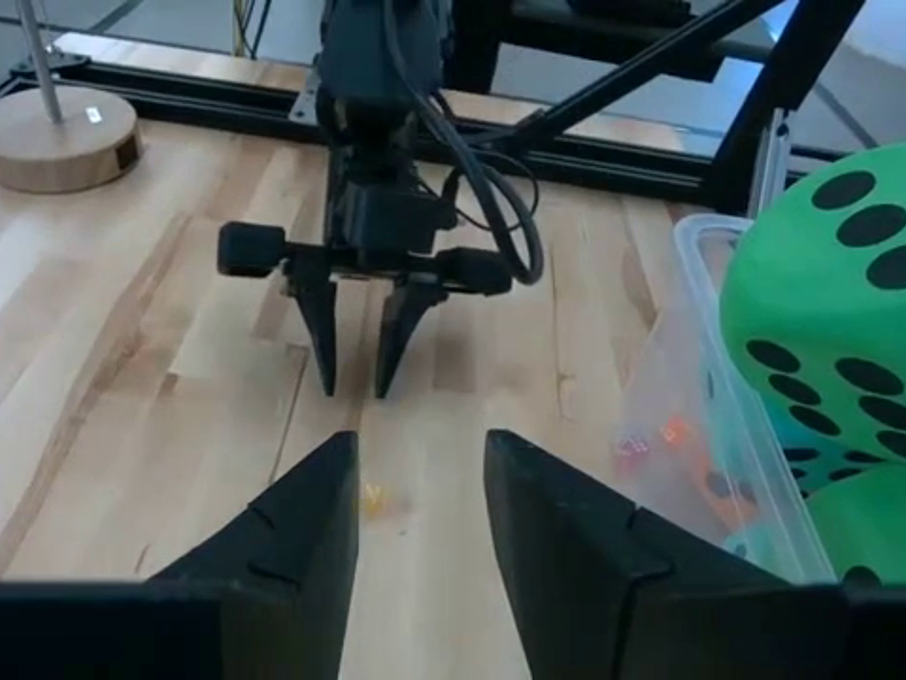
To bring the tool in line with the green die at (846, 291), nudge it right.
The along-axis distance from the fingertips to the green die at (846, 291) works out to 7.3 centimetres.
